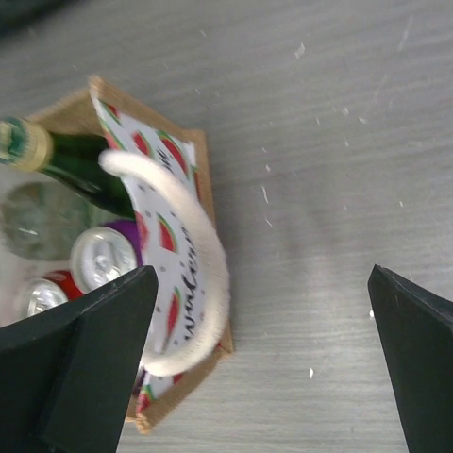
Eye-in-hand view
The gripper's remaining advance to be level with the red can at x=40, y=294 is 8 centimetres.
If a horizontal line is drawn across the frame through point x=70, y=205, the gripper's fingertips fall below it.
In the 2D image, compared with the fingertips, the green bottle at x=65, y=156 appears higher.
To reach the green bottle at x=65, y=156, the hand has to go left.
